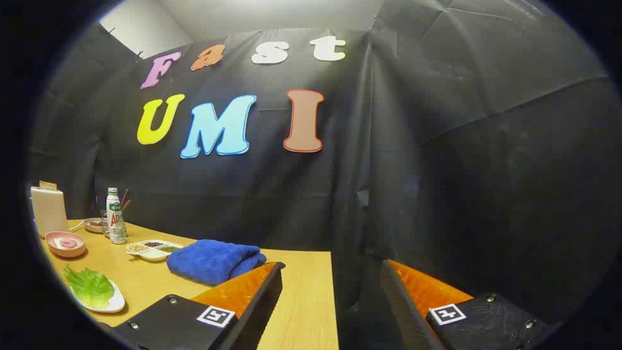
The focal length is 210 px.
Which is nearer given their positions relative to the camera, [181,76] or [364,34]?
[364,34]

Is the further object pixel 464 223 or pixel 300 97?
pixel 300 97

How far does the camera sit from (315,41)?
609mm

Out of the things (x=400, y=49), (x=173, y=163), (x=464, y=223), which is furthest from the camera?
(x=173, y=163)

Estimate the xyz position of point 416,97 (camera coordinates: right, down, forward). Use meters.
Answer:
(0.311, -0.275, 0.535)

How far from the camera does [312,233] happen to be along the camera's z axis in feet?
2.052

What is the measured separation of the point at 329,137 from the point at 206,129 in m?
0.434

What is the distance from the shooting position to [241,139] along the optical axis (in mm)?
648

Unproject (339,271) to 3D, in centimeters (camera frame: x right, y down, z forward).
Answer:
(8.4, 35.3, 59.7)

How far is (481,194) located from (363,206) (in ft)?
1.119

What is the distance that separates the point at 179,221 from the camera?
0.627 meters

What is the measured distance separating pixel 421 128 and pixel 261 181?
1.707 ft

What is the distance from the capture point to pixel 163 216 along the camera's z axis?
626 mm

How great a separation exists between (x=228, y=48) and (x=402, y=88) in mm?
696

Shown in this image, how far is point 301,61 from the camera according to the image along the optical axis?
2.070 ft

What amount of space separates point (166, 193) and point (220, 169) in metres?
0.257

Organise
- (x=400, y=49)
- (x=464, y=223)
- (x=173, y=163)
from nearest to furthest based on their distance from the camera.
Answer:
(x=464, y=223) → (x=400, y=49) → (x=173, y=163)

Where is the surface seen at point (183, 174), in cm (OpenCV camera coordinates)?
(-45.6, -0.9, 64.5)

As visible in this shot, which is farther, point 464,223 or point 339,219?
point 339,219

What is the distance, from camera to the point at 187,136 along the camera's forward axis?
66.2cm

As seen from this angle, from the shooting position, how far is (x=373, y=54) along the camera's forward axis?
0.556 metres

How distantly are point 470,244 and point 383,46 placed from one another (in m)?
0.723

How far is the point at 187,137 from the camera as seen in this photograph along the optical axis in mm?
661
